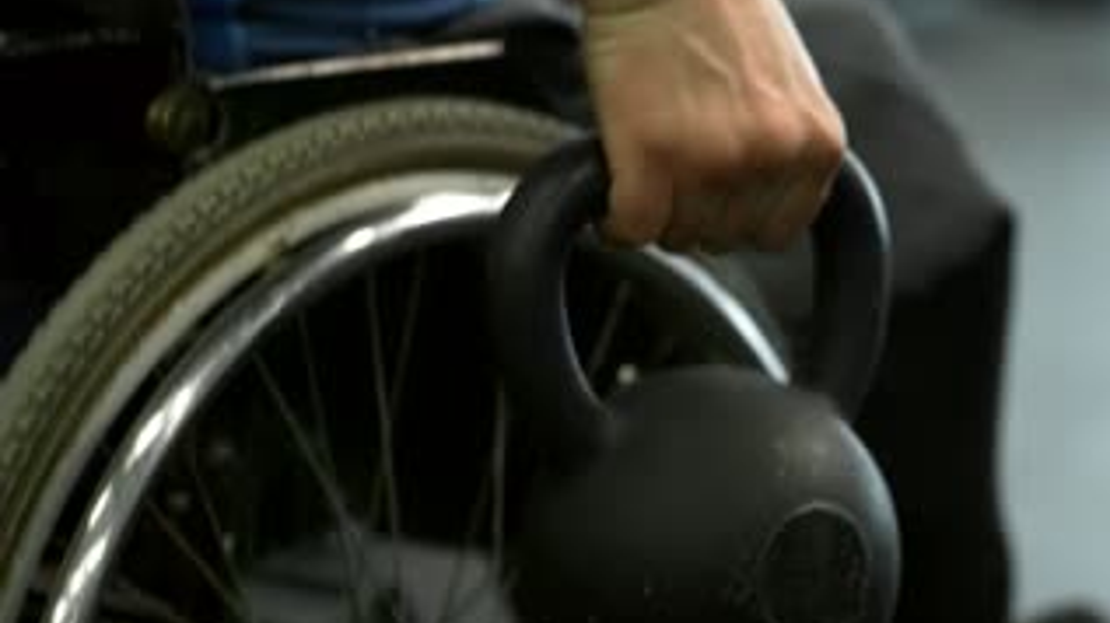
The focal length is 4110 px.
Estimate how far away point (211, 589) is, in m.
2.03
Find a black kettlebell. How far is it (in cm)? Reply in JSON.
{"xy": [695, 477], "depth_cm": 183.7}
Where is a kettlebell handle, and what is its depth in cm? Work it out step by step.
Location: (547, 323)
Edges: (491, 302), (887, 288)
Span in the image = √((887 - 491)² + (302 - 288)²) = 396 px
True span ≈ 17.5 cm
Distance = focal length · true span / span in the image = 4110 · 17.5 / 396 = 181.6 cm
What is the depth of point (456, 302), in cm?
213.3
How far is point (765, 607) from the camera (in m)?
1.84
